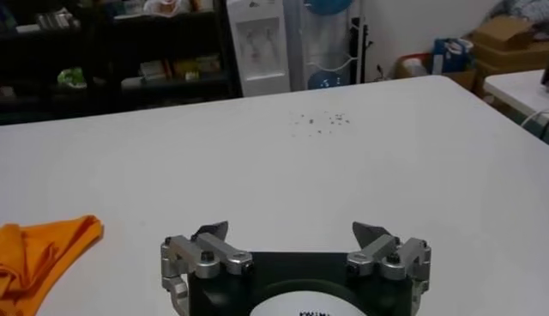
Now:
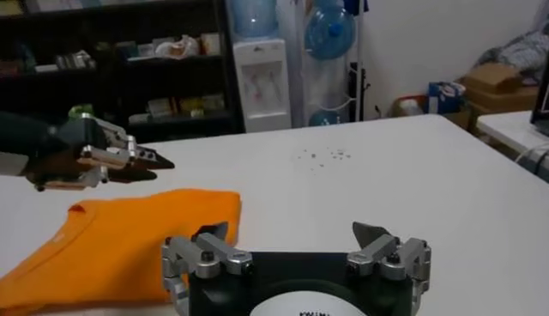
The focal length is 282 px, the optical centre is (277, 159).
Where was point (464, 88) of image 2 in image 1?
[472, 44]
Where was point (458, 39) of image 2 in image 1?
out of view
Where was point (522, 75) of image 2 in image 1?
[535, 29]
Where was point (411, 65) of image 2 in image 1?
[416, 20]
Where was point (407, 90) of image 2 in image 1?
[411, 48]
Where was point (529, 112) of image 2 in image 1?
[541, 72]
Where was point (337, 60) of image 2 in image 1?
[338, 15]
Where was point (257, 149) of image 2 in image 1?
[253, 115]
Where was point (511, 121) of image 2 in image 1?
[520, 81]
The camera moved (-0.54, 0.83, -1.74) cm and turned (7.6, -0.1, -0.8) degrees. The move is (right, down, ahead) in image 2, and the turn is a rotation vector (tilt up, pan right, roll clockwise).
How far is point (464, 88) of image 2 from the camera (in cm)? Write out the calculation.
In image 1: (472, 44)
Lens distortion: small
Corrected for the turn = (472, 44) rotated by (-7.6, 0.1, 0.8) degrees = (466, 88)
Disparity in x = 466 - 464 = 2 px, too small to triangulate
Depth by eye ~ 187.3 cm
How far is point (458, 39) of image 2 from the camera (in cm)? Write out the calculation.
In image 1: out of view, so can't triangulate
Depth by eye ~ 195.7 cm
